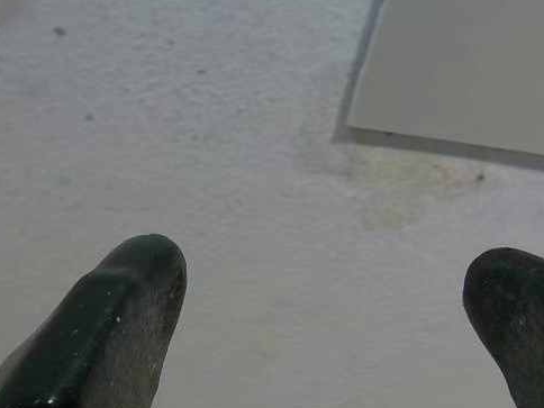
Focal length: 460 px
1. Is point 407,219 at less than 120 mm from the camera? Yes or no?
no
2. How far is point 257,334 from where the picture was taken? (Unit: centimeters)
27.9
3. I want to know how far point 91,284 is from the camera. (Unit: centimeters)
7.5
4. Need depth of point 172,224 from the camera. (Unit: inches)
9.2
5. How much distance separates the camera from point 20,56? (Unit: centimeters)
18.8
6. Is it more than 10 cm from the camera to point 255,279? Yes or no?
yes
